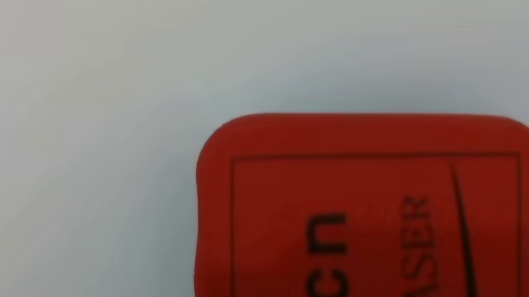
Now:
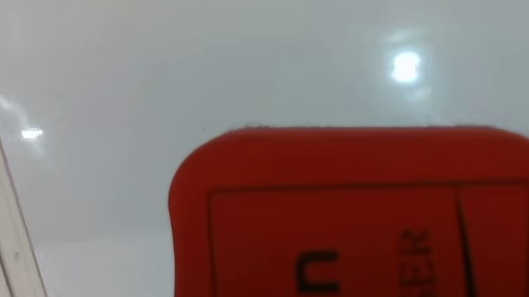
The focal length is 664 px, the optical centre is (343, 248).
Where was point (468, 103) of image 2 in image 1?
out of view
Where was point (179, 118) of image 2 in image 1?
out of view
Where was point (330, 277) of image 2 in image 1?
moved
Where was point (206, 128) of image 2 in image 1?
out of view
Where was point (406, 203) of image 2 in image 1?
moved
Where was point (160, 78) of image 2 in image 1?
out of view
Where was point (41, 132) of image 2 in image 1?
out of view
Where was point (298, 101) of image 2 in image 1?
out of view
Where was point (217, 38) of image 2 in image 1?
out of view
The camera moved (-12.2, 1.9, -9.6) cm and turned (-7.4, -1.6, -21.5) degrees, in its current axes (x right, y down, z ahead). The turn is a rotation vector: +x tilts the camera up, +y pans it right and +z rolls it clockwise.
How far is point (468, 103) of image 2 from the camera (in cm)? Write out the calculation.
Match in image 1: out of view, so can't triangulate
Depth ≈ 18.3 cm
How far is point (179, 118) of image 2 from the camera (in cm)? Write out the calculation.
Match in image 1: out of view, so can't triangulate
Depth ≈ 18.6 cm
